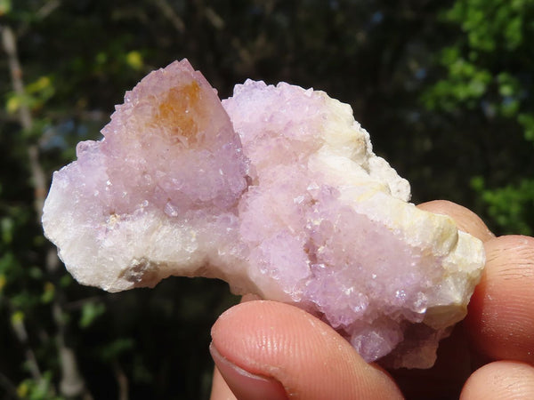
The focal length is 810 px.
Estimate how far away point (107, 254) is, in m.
0.120
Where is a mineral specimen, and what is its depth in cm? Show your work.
Location: (263, 213)
Opposite edges: (78, 149), (477, 281)
Size in the image = sqrt((477 - 78)**2 + (281 - 149)**2) = 420 px
True size ~ 6.3 cm
Depth = focal length * true size / size in the image = 810 * 6.3 / 420 = 12.2 cm
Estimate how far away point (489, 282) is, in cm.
12.7
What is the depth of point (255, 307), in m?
0.117
